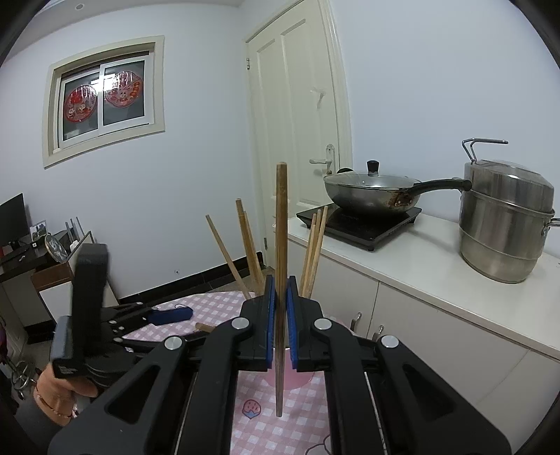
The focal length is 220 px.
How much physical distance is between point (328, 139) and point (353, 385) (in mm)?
1107

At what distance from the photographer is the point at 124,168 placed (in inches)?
47.37

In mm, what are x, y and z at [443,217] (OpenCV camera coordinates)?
(620, -41, 644)

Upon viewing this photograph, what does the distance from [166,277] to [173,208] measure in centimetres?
57.4

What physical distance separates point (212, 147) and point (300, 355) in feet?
5.510

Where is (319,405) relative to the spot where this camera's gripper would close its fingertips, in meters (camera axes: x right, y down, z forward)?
(0.054, 0.204, 0.088)

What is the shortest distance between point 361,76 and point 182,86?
126.3 cm

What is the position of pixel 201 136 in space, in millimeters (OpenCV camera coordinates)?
(-584, -691, 1450)

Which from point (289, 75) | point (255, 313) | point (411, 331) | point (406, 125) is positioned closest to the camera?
point (255, 313)

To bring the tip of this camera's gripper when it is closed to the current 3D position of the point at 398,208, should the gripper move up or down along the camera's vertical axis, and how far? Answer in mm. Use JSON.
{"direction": "up", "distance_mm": 88}

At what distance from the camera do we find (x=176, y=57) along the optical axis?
3.720ft

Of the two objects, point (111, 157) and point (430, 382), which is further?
point (111, 157)

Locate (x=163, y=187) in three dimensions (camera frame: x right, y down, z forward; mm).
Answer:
(-841, -296, 1405)

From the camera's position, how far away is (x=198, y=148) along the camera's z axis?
146.9 centimetres

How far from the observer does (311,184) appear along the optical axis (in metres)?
1.225

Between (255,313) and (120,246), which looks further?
(120,246)

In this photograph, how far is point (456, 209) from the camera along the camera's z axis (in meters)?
0.590

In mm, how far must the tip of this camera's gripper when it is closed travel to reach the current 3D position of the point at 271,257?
1770

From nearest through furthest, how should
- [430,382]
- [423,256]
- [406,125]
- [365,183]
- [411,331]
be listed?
[430,382], [411,331], [423,256], [365,183], [406,125]

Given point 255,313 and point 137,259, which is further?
point 137,259

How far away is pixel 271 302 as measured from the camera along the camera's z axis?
0.095 m

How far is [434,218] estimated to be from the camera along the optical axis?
2.101ft

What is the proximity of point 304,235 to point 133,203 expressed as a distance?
132.9 cm

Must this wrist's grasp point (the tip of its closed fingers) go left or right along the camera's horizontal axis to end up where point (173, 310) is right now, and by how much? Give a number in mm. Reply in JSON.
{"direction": "left", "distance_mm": 126}

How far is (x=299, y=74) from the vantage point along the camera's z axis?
1.011m

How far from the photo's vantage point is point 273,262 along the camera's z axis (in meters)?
1.881

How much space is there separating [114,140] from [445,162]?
187.5 centimetres
